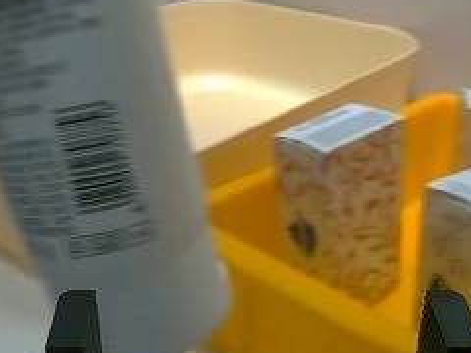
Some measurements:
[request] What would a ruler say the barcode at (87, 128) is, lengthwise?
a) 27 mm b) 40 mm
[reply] a
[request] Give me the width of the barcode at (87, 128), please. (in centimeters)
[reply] 1.5 cm
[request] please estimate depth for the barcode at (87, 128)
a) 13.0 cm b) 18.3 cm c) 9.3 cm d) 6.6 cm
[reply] b
